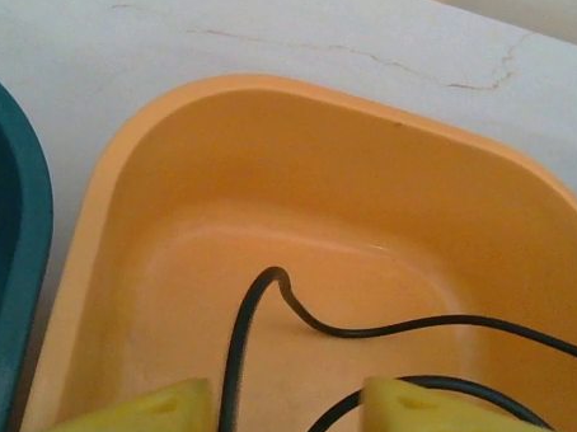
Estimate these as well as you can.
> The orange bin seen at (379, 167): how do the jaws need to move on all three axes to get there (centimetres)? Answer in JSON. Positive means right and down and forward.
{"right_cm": 3.1, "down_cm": -1.6, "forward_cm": 8.6}
